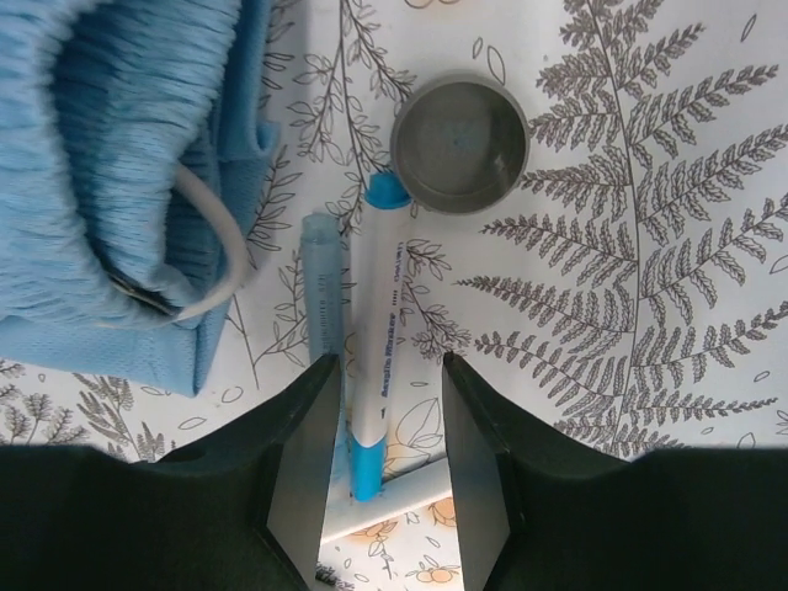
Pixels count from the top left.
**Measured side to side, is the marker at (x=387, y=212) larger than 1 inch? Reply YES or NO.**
NO

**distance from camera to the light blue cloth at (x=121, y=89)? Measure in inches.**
3 inches

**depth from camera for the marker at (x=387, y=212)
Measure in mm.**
125 millimeters

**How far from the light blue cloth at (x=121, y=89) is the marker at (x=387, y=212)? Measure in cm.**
6 centimeters

